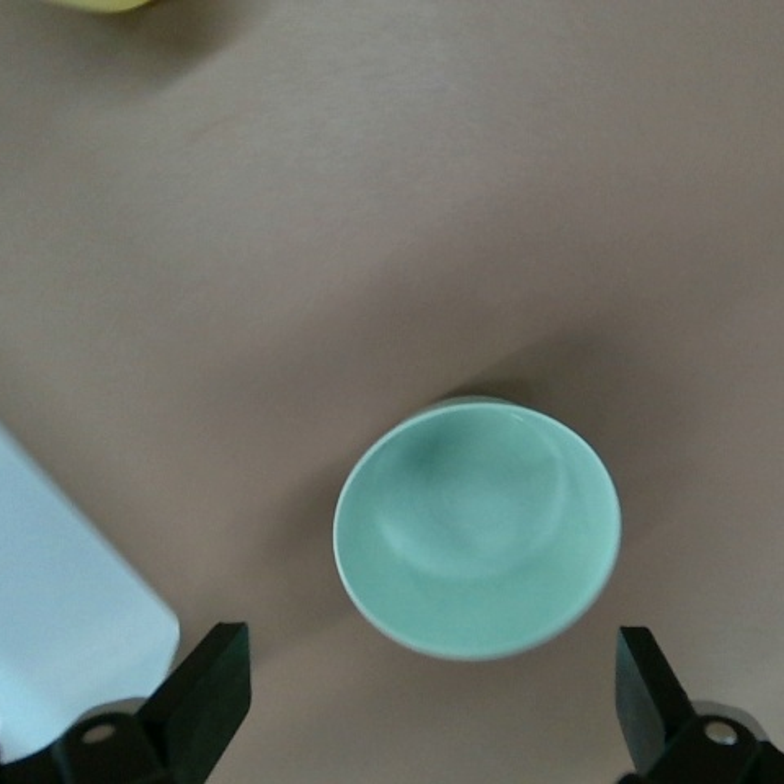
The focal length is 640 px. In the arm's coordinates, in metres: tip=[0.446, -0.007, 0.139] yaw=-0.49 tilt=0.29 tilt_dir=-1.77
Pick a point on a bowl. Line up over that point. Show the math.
Bowl: pixel (479, 530)
Spot straight below the gripper: (426, 435)
Offset right in the image ~ 0.022 m
Offset up in the image ~ -0.053 m
Image right, in the arm's axes = (cos(yaw), sin(yaw)) = (cos(-0.49), sin(-0.49)) = (0.882, -0.471)
Image up, in the arm's axes = (-sin(yaw), cos(yaw)) = (0.471, 0.882)
Move = offset right * image right + offset up * image up = 0.022 * (0.882, -0.471) + (-0.053) * (0.471, 0.882) = (-0.006, -0.057) m
Goal = tip + move = (0.446, -0.007) + (-0.006, -0.057) = (0.440, -0.064) m
Length of the move = sqrt((-0.006)**2 + (-0.057)**2) = 0.057 m
Already lined up (within 0.02 m)? 0.057 >= 0.02, so no
